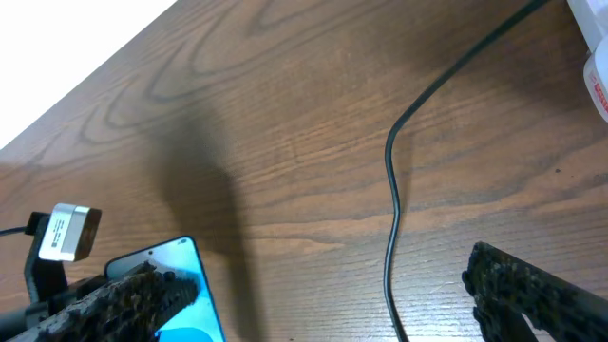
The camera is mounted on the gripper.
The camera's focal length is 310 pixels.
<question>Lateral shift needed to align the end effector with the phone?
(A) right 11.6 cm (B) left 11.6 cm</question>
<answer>B</answer>
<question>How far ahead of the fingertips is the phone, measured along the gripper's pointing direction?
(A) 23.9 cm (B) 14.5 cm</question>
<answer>B</answer>
